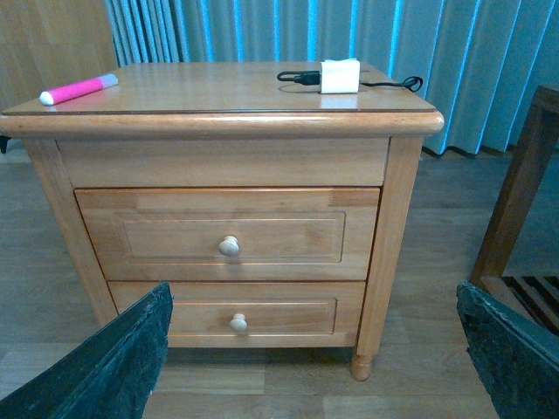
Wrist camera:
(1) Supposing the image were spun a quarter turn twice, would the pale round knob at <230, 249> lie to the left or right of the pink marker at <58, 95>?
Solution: left
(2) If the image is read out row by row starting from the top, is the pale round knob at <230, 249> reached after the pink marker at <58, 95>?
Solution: yes
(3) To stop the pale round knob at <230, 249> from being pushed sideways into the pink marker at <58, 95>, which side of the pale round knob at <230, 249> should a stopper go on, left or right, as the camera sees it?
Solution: left
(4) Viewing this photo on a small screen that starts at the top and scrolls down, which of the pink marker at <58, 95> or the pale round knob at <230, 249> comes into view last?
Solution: the pale round knob
